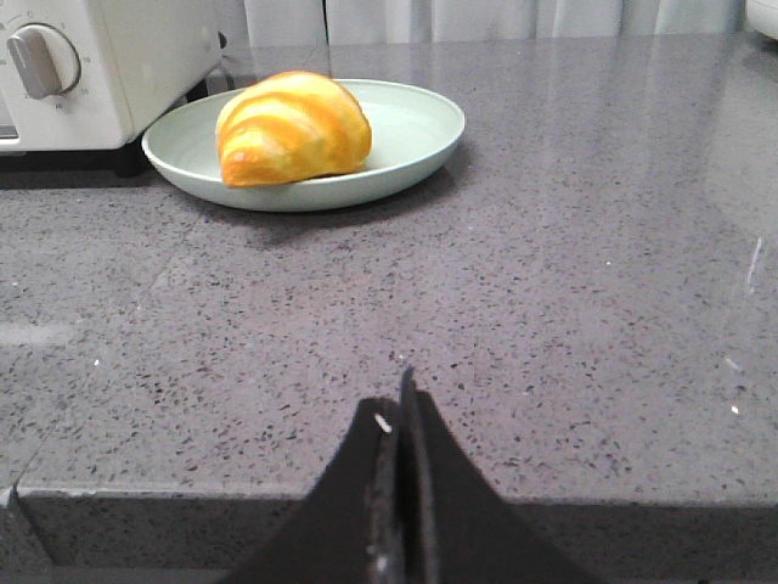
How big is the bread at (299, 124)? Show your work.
Actual size ≈ 7.7 cm
Edges: (216, 138), (364, 114)
Apparent size = √((364 − 216)² + (138 − 114)²) = 150 px
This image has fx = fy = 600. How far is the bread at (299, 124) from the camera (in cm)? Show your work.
Depth = focal length × actual size ÷ apparent size = 600 × 7.7 ÷ 150 = 30.8 cm
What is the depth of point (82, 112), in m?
0.335
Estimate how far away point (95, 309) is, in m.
0.257
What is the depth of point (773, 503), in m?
0.166
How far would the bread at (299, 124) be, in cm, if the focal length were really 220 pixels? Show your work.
Depth = focal length × actual size ÷ apparent size = 220 × 7.7 ÷ 150 = 11.3 cm
